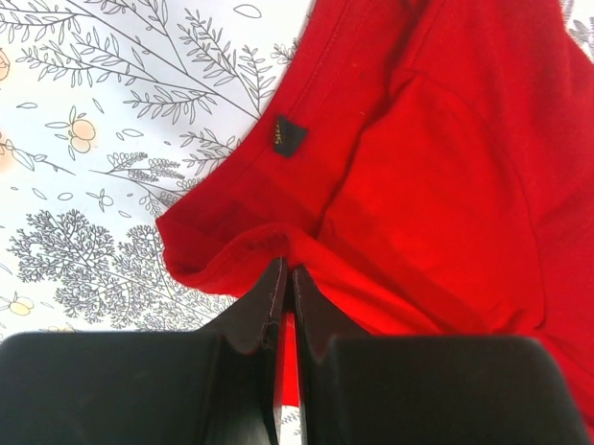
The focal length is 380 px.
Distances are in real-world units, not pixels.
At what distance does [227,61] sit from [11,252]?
15.4 centimetres

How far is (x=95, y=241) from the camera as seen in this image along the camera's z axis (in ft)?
0.656

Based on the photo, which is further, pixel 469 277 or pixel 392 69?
pixel 469 277

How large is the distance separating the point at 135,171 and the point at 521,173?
7.89 inches

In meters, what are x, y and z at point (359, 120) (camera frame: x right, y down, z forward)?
(0.030, -0.050, 0.184)

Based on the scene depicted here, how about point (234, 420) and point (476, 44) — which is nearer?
point (234, 420)

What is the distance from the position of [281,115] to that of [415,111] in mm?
65

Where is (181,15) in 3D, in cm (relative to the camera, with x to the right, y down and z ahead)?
(-4.8, -8.6, 15.5)

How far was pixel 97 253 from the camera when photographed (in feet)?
0.668

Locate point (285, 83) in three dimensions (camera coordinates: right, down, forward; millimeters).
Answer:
(-5, -63, 171)

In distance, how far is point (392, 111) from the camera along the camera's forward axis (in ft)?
0.596

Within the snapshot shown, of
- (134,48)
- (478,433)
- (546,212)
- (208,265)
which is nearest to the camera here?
(478,433)

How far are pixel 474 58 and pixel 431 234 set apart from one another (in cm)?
9.4

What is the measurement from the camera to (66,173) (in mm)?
181

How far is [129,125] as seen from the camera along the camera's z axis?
0.174 m

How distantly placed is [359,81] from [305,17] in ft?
0.118

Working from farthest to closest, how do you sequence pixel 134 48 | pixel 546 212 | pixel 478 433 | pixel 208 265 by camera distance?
1. pixel 546 212
2. pixel 208 265
3. pixel 134 48
4. pixel 478 433

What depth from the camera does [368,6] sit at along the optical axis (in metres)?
0.159

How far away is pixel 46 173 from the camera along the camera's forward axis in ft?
0.589

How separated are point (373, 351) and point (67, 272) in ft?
0.726

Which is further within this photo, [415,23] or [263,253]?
[263,253]

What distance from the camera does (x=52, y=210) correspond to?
18.9cm

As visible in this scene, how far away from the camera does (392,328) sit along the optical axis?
22.9 cm
